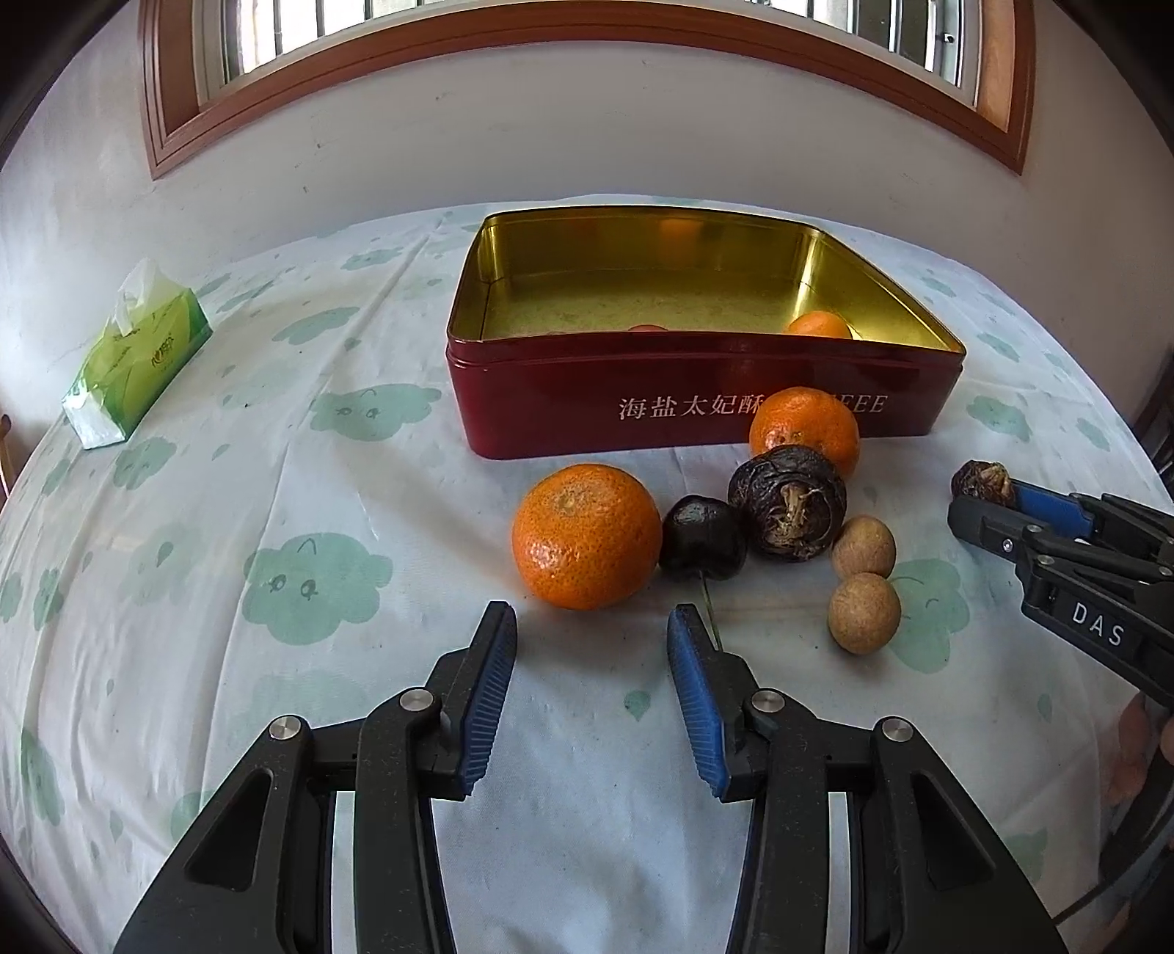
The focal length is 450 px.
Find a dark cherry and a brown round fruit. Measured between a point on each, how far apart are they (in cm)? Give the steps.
Dark cherry: at (703, 531), depth: about 12.7 cm
Brown round fruit: at (866, 604), depth: about 10.8 cm
Offset across the image: about 5.0 cm
Depth offset = 12.7 - 10.8 = 1.9 cm
Distance = sqrt(offset across the image^2 + depth offset^2) = sqrt(5.0^2 + 1.9^2) = 5.3 cm
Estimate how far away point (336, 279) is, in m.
0.314
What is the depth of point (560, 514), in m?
0.117
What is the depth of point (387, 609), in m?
0.130
